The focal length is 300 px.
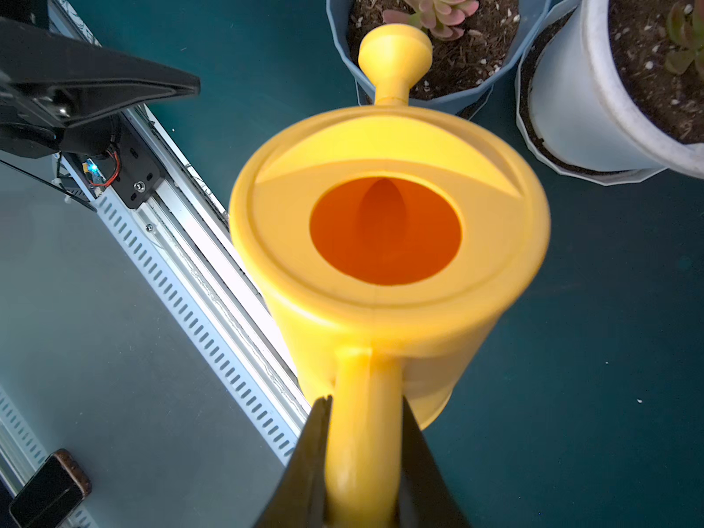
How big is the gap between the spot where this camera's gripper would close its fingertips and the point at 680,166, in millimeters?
205

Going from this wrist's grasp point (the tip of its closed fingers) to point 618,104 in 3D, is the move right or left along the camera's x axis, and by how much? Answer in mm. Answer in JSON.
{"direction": "right", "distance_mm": 142}

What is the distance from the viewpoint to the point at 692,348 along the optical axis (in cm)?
29.5

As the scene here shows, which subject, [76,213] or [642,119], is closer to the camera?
[642,119]

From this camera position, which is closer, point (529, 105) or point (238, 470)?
point (529, 105)

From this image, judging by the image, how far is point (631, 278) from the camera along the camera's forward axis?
29.6 cm

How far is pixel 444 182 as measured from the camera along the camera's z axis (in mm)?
90

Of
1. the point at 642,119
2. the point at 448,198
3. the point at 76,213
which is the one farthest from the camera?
the point at 76,213

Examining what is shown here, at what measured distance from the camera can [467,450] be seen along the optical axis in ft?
1.150

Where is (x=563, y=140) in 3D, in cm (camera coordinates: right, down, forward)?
(18.7, -10.2, 25.9)

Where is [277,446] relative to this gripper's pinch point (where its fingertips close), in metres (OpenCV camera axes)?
(-0.096, 0.173, 0.295)

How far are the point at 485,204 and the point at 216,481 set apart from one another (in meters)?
0.500

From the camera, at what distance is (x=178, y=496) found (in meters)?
0.436

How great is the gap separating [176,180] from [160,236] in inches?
2.86

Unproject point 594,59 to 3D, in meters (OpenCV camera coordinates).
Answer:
(0.130, -0.103, 0.156)

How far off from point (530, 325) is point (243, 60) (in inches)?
16.69

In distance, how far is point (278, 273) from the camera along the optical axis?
6.9 cm

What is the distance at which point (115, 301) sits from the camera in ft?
1.357

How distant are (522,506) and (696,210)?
0.333 m

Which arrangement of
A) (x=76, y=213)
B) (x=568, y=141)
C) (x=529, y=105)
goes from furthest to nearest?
(x=76, y=213), (x=529, y=105), (x=568, y=141)

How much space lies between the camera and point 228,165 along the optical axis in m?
0.356

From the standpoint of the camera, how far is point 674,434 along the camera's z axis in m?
0.310

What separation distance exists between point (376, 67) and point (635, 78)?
0.184 m

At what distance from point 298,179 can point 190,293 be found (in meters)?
0.362

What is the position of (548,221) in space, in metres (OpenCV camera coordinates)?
(0.052, -0.011, 0.078)

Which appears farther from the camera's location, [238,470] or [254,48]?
[238,470]

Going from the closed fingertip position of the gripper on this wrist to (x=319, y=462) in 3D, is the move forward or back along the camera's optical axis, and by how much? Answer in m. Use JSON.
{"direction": "back", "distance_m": 0.041}
